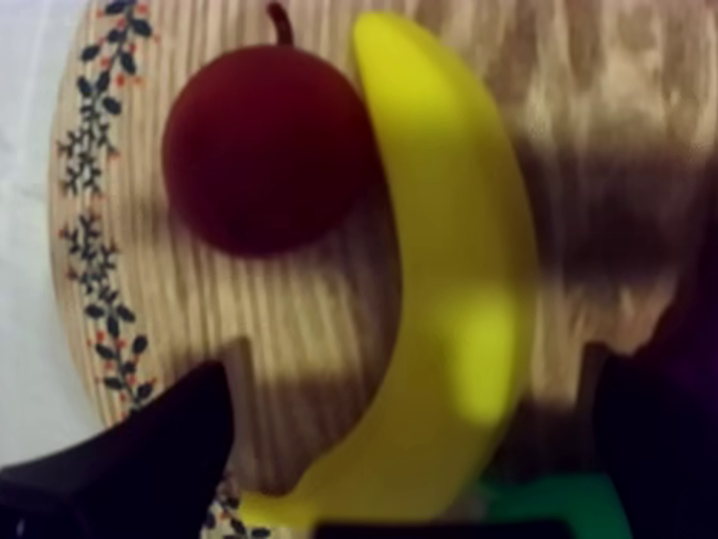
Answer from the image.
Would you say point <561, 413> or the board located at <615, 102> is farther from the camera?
point <561, 413>
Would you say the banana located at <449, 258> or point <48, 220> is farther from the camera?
point <48, 220>
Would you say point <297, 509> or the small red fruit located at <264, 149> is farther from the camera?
point <297, 509>
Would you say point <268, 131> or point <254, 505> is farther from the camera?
point <254, 505>
